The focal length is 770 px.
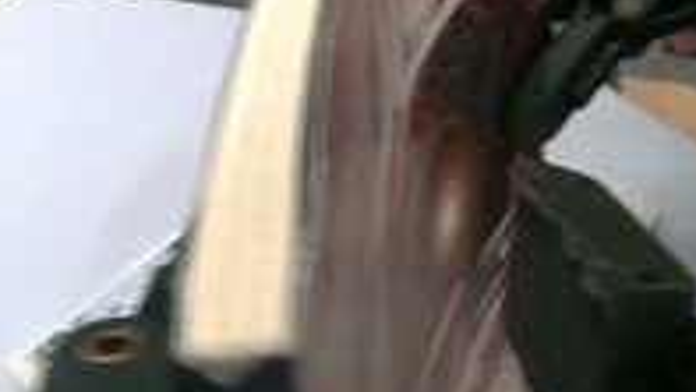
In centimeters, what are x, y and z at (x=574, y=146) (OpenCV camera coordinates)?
(13.2, -2.8, 44.9)

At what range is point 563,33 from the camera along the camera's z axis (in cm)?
22.2

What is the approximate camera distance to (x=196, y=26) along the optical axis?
0.545 m

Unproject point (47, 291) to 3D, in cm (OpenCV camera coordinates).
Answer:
(-14.9, 4.8, 37.8)

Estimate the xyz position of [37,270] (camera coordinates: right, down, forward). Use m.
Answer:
(-0.158, 0.038, 0.388)

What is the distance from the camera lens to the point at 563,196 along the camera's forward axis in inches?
4.04

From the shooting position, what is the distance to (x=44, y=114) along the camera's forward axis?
1.567ft

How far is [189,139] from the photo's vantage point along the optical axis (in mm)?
457

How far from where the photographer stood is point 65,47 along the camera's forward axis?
0.529m

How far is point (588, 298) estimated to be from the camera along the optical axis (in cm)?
8.3

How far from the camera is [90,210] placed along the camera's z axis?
0.417 meters

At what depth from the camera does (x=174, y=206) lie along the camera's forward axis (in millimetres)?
418
